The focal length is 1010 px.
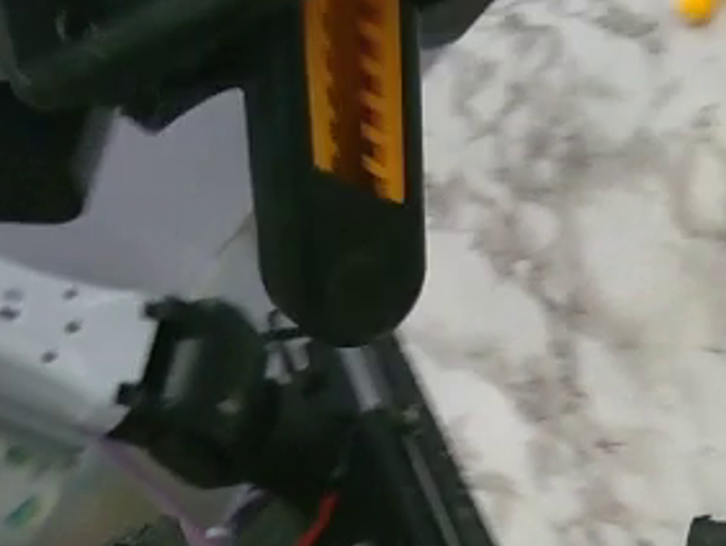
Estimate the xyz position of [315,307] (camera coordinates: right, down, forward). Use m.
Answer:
(-0.007, 0.006, 0.158)

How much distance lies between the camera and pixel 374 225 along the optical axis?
15.5 cm

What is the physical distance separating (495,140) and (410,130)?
50.8 cm

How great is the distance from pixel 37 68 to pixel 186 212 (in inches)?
26.93

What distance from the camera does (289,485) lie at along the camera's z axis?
1.911 ft

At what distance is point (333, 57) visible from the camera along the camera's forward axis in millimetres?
145

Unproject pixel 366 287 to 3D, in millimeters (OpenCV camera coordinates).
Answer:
(1, 2, 158)

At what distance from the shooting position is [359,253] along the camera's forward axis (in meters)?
0.156

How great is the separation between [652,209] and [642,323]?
6.6 cm

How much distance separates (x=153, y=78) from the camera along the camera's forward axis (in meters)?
0.155

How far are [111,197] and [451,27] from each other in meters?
0.678

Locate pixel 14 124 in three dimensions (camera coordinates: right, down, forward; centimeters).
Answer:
(-9.4, -3.9, 29.3)

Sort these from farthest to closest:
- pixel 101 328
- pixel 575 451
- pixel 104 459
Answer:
pixel 104 459 > pixel 101 328 > pixel 575 451

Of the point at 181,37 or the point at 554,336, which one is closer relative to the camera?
the point at 181,37

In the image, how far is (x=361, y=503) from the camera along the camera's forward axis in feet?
1.870

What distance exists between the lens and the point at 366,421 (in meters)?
0.604

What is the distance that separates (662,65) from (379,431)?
262mm

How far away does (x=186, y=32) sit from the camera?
0.449 ft

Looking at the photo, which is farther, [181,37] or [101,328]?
[101,328]

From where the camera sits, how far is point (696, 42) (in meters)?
0.551

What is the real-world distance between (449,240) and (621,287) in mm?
153

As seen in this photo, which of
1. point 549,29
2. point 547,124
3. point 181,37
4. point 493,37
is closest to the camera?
point 181,37
